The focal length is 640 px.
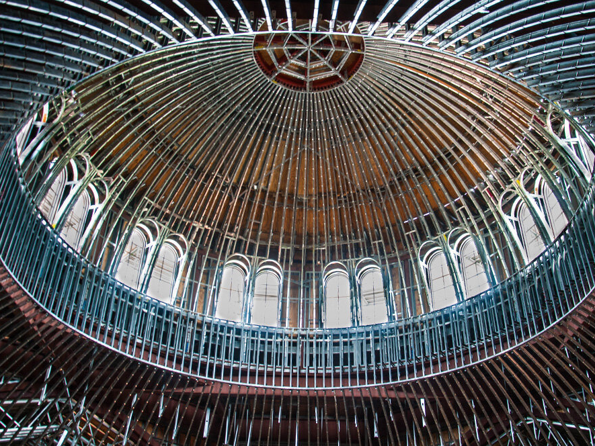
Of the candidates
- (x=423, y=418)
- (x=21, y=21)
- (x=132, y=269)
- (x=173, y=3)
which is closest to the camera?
(x=21, y=21)

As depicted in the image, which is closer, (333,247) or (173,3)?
(173,3)

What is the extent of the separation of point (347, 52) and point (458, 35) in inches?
250

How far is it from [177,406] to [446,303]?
28.8 ft

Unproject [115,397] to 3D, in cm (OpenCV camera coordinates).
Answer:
(-474, 456, 1676)

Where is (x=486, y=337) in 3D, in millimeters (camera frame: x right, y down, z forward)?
(5054, 3067, 16962)

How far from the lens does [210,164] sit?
2091cm

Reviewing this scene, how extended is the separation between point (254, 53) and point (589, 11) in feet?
33.2

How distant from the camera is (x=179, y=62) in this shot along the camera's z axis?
59.2 ft

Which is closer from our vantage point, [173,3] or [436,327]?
[173,3]

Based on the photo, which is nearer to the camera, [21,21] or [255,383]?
[21,21]

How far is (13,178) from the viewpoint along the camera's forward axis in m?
14.9

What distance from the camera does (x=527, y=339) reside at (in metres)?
15.6

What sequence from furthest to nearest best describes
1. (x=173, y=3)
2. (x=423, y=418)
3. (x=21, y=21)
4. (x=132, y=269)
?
1. (x=132, y=269)
2. (x=423, y=418)
3. (x=173, y=3)
4. (x=21, y=21)

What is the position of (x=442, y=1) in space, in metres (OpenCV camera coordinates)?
(2.76, -4.22, 12.05)

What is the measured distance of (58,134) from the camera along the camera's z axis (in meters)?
17.7

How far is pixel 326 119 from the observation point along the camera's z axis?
67.6 ft

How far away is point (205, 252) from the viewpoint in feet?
71.3

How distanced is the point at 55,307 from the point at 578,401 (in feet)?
43.8

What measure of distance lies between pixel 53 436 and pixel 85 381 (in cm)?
162

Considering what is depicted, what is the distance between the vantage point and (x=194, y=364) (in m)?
18.3

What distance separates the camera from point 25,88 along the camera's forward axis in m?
11.7

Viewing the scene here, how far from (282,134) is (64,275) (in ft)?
26.7
